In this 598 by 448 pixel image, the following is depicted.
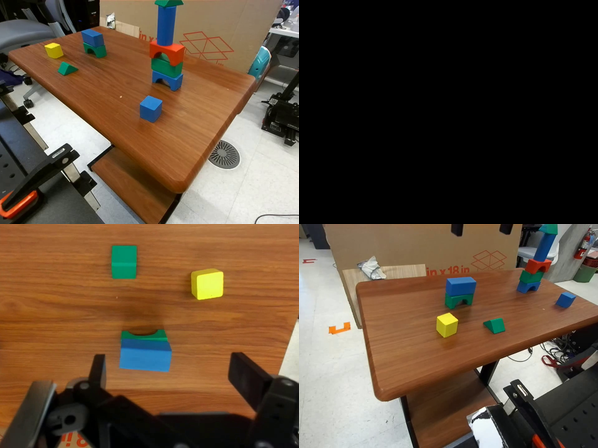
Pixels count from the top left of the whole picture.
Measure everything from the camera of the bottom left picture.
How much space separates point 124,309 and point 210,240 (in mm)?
135

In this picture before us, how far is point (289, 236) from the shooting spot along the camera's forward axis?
0.931 ft

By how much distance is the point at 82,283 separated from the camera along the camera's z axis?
0.29 metres

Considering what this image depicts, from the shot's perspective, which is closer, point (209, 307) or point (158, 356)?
point (158, 356)

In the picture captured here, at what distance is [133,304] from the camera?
30.5cm

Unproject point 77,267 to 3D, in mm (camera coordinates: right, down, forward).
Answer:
(-91, -87, 283)

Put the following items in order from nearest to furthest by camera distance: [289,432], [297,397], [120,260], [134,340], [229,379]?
[289,432] < [297,397] < [229,379] < [120,260] < [134,340]

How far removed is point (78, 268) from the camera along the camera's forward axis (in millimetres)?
284

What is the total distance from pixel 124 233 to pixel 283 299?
22.2cm

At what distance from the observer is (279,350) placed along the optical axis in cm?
34.3

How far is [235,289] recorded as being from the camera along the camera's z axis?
305mm

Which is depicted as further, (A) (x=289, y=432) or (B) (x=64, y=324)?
(B) (x=64, y=324)

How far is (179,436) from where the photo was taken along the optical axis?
7.4 centimetres

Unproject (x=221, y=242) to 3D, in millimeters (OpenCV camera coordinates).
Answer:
(85, -112, 282)

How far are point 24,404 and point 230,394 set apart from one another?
336 millimetres

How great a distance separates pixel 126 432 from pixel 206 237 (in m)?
0.26

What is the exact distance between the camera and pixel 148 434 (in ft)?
0.24

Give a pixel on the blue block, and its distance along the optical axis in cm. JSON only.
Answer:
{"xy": [145, 356], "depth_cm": 27.2}

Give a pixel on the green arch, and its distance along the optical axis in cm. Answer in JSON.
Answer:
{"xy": [161, 335], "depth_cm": 30.3}
